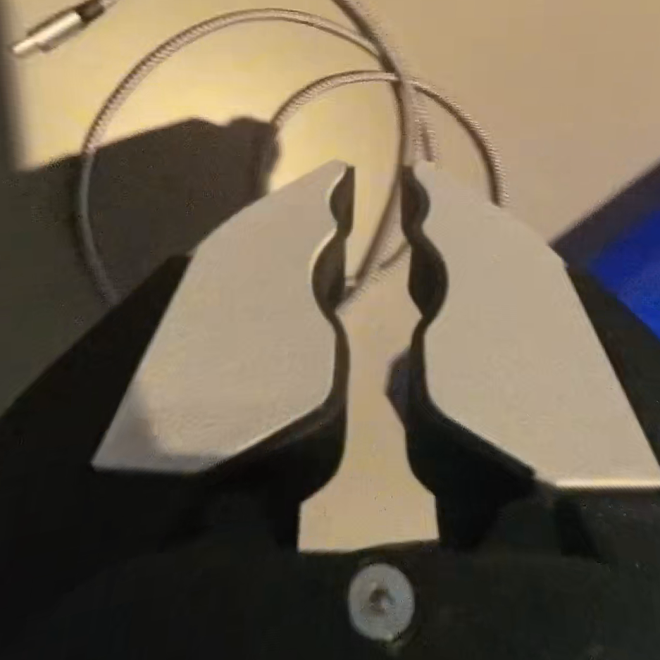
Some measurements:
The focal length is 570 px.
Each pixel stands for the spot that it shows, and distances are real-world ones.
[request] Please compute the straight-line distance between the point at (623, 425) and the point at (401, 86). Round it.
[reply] approx. 18 centimeters
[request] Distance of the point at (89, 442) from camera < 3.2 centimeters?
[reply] no
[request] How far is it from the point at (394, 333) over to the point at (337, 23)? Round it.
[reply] approx. 13 centimeters
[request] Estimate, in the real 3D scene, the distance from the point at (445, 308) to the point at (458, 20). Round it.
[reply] approx. 19 centimeters
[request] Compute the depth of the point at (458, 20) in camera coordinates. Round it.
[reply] approx. 22 centimeters
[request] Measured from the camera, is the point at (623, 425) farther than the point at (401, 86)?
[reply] no
